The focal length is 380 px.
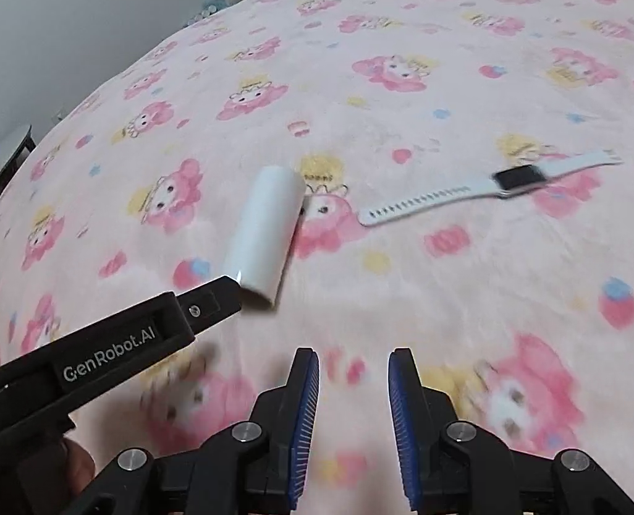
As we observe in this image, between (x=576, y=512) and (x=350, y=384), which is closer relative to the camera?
(x=576, y=512)

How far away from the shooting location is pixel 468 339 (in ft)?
0.691

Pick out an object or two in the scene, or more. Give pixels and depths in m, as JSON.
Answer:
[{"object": "roll", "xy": [268, 232], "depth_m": 0.265}, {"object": "white-strapped smartwatch", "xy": [487, 189], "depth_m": 0.270}]

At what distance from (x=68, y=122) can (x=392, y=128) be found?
0.649 metres

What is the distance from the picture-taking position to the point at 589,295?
0.199 metres

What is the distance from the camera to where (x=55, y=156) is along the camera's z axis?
0.520m

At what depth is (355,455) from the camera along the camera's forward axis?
18.8 cm

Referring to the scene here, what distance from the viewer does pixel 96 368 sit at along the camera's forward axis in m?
0.093

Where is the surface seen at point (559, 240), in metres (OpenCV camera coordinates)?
(0.169, -0.012, 0.228)

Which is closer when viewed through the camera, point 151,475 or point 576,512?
point 576,512

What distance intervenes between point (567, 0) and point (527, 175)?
527 millimetres

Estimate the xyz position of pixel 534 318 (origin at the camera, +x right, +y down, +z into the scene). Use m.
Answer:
(0.133, 0.038, 0.205)

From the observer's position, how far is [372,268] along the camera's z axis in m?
0.255

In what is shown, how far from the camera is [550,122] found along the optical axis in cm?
30.0

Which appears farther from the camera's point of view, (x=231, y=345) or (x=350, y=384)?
(x=231, y=345)

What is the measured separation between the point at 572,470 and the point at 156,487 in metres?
0.087

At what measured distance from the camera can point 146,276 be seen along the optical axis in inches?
11.70

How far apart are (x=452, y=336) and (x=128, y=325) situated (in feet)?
0.587
